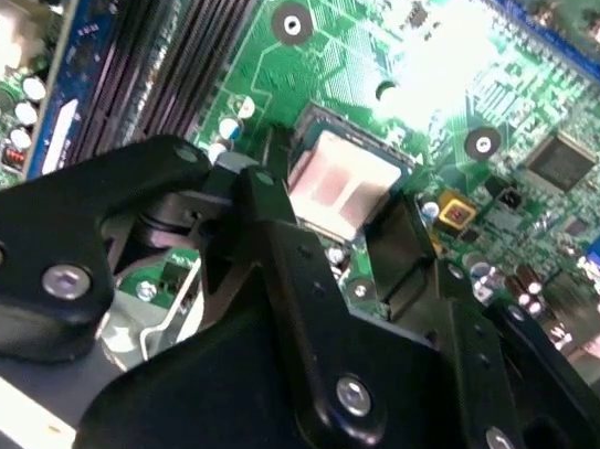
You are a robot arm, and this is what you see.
Input: Tell me if the surface at (159, 103) is farther away than the surface at (219, 375). True or false?
Output: True.
Input: distance camera the surface at (107, 85)
Measure in metres.
Output: Roughly 0.130 m.
Input: From the camera's point of view, how much farther is the surface at (220, 110) than the surface at (134, 241), in metres?
Output: Looks like 0.038 m.
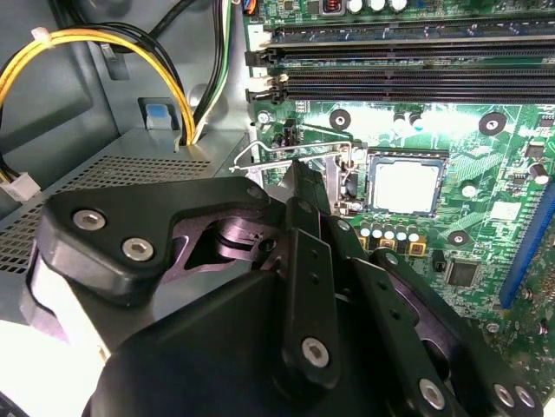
Input: Tell me if the surface at (48, 175) is farther away than the surface at (367, 18). True or false?
Output: True.
Input: distance camera the surface at (103, 91)
Measure in metres.
Output: Roughly 0.228 m.
Input: From the camera's point of view, how much farther is the surface at (112, 56) than the surface at (354, 98), in metres?
Output: Looks like 0.032 m.
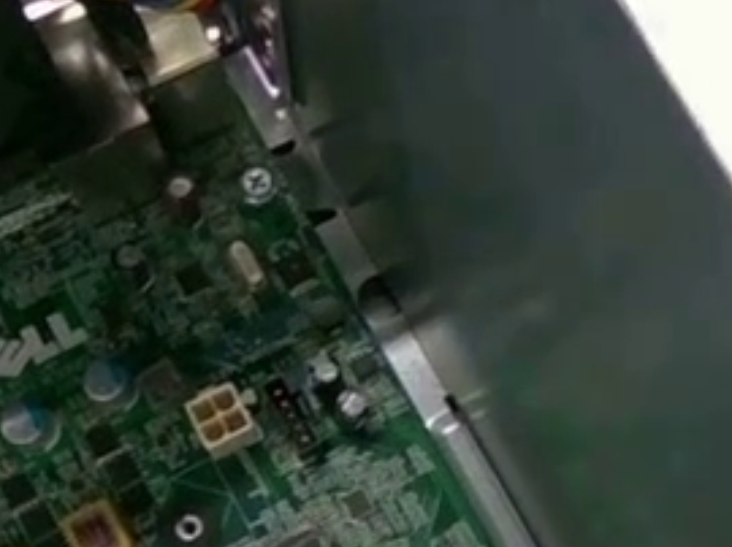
Input: Tell me if the surface at (443, 458) is farther away than the surface at (706, 253). True or false?
Output: True.
Input: distance camera the surface at (681, 217)
Measure in metres.
Output: Roughly 0.088 m.
Input: From the camera's point of view, how much farther is the surface at (370, 106) than the surface at (462, 55), in metres?
Output: Looks like 0.052 m.
